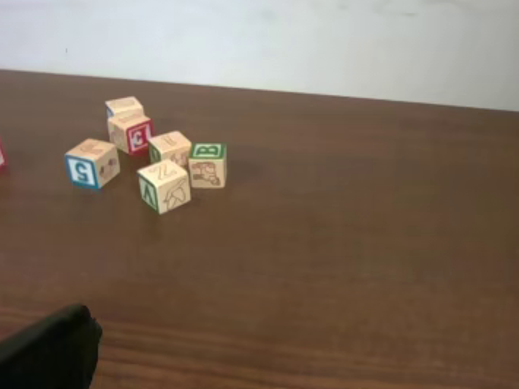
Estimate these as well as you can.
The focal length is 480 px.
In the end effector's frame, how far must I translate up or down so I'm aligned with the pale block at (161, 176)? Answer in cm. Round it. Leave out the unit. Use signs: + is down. 10
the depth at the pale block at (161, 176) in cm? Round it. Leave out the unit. 38
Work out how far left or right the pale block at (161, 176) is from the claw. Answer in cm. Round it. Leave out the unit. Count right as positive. -13
